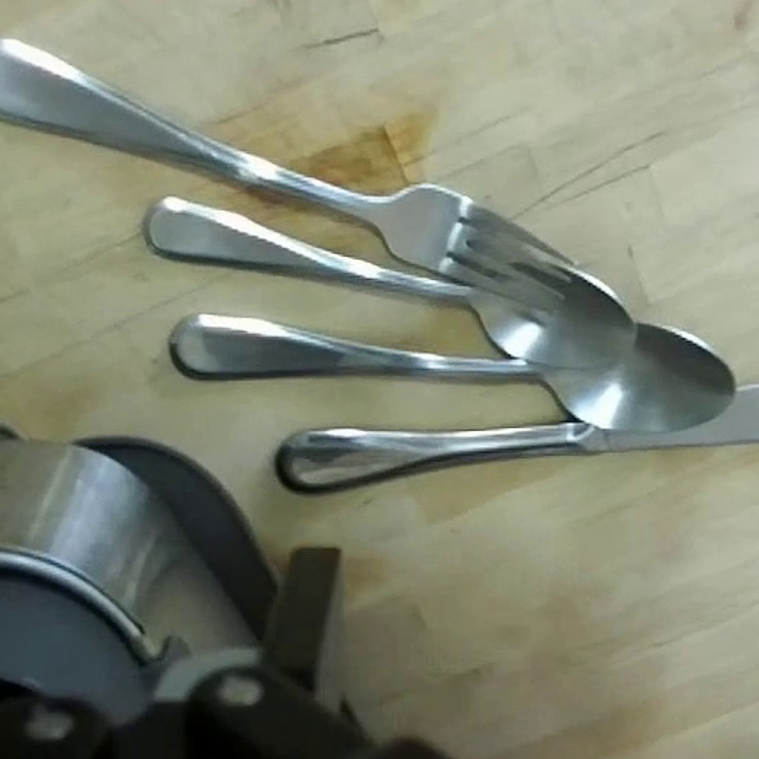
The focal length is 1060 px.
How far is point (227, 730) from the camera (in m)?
0.11
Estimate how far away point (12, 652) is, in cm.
24.7
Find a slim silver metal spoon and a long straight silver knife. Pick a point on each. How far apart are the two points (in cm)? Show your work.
Slim silver metal spoon: pixel (663, 391), depth ≈ 38.8 cm
Long straight silver knife: pixel (334, 459), depth ≈ 39.2 cm
Difference across the image ≈ 12.3 cm
Depth difference = 39.2 - 38.8 = 0.4 cm
Total distance = √(difference across the image² + depth difference²) = √(12.3² + 0.4²) = 12.3 cm
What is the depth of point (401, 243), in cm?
35.8
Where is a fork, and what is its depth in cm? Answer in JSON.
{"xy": [31, 89], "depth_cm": 32.7}
